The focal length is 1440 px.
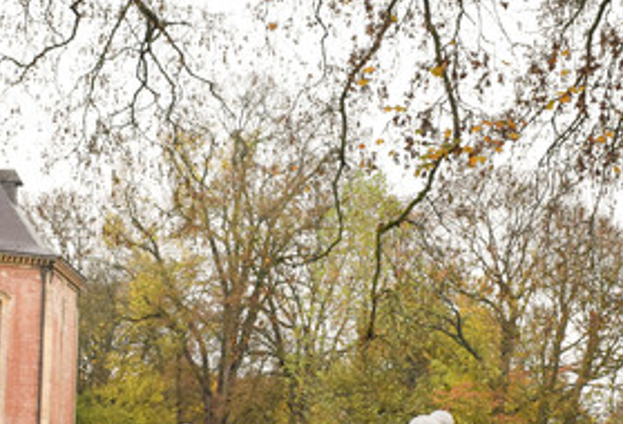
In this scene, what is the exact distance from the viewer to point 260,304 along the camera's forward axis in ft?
144

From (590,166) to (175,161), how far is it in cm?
412

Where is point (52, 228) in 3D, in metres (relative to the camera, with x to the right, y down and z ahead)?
(-10.81, 0.68, 59.42)

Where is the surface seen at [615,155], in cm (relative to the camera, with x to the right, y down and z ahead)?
(247, -46, 1205)

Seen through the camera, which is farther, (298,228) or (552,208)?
(298,228)

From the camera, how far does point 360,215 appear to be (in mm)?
40772

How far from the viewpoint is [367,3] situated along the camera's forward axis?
12.6 m

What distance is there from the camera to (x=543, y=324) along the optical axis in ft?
117

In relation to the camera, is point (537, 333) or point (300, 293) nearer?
point (537, 333)

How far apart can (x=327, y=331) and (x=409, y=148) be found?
111ft

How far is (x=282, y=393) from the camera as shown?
47.1m

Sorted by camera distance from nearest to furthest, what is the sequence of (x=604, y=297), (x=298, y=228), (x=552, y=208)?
(x=552, y=208) → (x=604, y=297) → (x=298, y=228)

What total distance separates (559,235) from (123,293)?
45516 millimetres

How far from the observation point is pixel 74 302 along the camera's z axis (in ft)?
189

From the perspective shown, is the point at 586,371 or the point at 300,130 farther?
the point at 586,371

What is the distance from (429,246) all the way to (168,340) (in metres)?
36.3

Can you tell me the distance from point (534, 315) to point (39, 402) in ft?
78.3

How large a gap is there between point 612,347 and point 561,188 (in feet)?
81.4

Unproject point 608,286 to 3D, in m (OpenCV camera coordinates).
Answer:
(6.68, 1.71, 33.06)

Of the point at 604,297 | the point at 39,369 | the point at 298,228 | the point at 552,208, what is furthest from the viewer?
the point at 39,369

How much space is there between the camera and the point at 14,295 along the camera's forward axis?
177 feet

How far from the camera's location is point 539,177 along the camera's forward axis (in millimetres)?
12725

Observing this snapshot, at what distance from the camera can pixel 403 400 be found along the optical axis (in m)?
45.6
